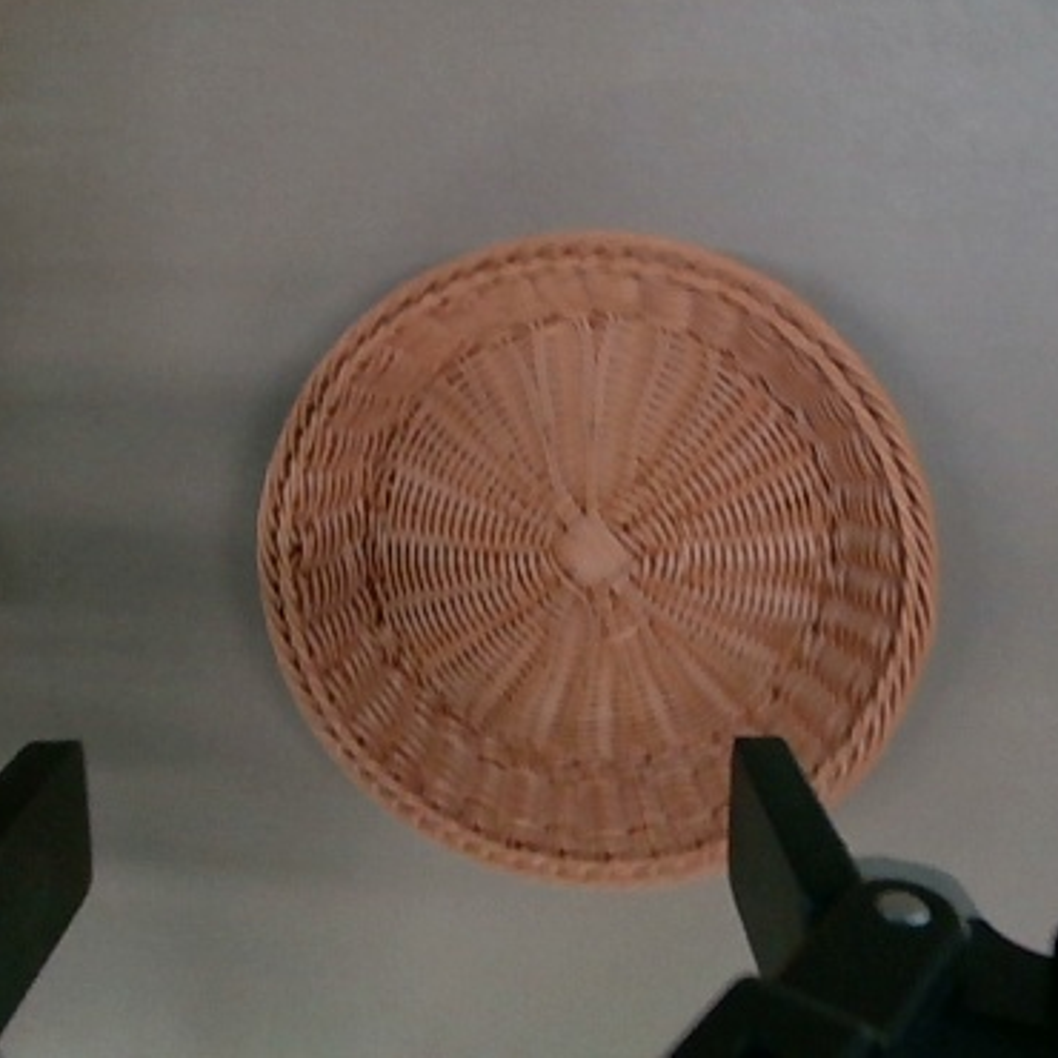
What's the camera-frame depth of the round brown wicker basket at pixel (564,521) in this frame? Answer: approximately 51.5 cm
